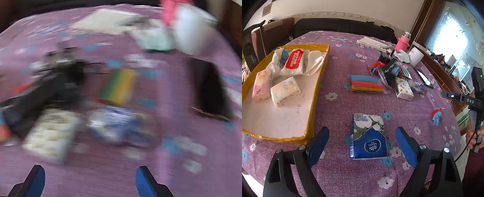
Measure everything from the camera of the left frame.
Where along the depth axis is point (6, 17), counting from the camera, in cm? 133.0
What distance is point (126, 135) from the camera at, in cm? 20.1
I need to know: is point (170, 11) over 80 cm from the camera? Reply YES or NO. NO
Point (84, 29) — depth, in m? 0.463
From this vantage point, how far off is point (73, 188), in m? 0.164
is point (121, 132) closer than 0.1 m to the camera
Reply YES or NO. NO
